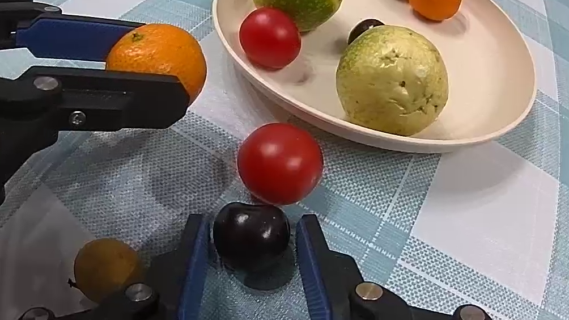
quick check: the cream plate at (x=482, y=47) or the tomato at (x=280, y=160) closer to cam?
The tomato is in front.
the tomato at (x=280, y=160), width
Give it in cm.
I'd put it at 3 cm.
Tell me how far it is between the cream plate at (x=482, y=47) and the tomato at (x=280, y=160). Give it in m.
Around 0.18 m, point to point.
